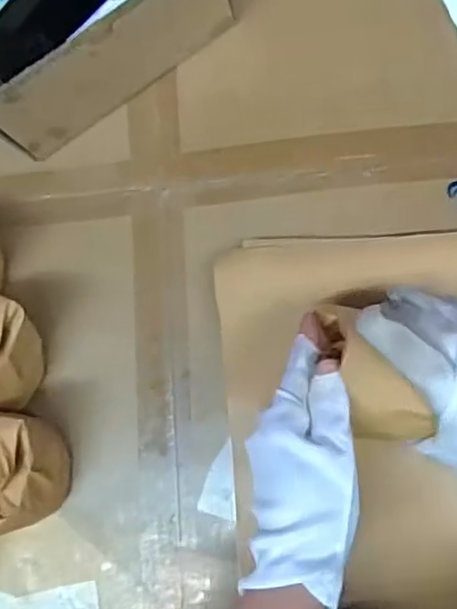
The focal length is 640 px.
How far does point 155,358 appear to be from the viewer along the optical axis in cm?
49.6

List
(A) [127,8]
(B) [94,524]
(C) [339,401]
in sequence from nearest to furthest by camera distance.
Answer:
(C) [339,401]
(A) [127,8]
(B) [94,524]

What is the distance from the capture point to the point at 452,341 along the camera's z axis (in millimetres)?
353

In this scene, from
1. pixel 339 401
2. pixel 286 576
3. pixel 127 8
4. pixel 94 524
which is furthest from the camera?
pixel 94 524

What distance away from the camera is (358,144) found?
485mm

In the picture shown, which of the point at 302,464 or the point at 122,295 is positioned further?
the point at 122,295

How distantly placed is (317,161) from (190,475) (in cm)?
25.7

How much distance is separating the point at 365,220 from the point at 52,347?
0.260m

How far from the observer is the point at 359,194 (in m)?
0.482

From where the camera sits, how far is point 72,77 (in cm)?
45.5

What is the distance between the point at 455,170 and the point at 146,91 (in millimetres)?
255

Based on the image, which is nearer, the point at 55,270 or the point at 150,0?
the point at 150,0

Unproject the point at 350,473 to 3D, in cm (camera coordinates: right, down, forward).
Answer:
(6.5, 8.9, 33.4)

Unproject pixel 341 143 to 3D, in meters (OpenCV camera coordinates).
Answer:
(0.088, -0.125, 0.488)

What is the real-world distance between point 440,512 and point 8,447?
292 millimetres

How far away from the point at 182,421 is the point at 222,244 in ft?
0.450

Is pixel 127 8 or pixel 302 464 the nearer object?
pixel 302 464

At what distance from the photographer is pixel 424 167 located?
1.561 ft

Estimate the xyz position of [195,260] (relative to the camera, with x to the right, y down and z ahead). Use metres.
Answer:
(-0.024, -0.034, 0.500)

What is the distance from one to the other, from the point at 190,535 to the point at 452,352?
245 mm

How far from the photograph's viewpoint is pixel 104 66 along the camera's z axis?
465 mm

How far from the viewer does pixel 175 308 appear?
498mm

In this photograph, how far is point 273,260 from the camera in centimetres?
46.4
